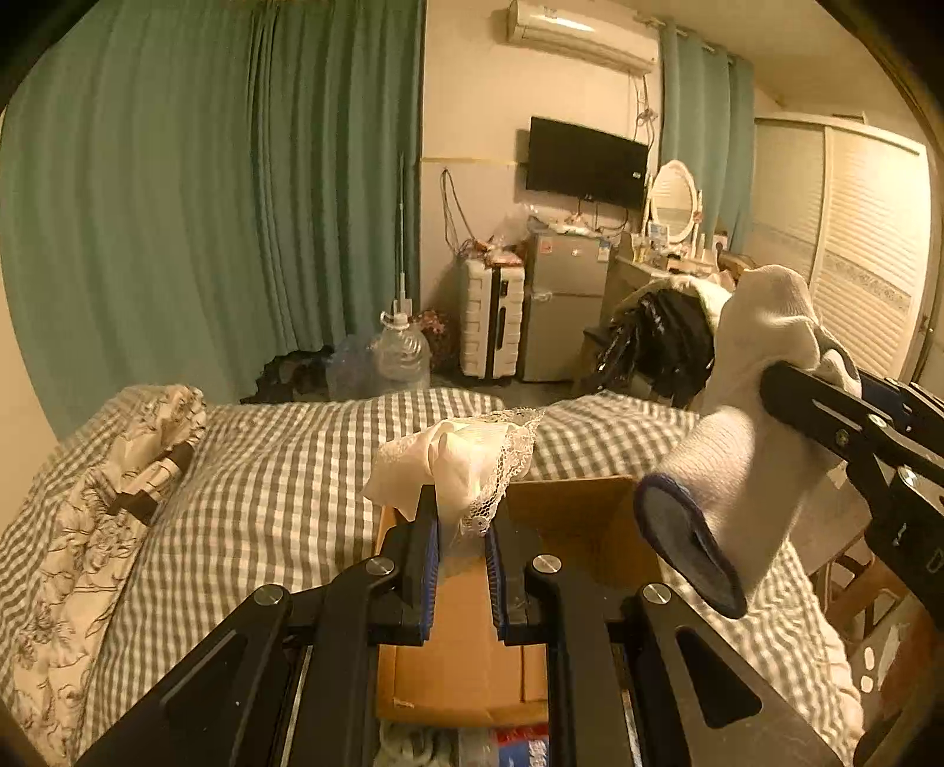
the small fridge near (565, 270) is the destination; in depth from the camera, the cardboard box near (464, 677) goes farther
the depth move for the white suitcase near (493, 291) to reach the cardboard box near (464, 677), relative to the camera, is closer
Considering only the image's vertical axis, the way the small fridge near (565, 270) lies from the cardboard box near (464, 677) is up.
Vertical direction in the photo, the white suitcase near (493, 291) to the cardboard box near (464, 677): down.
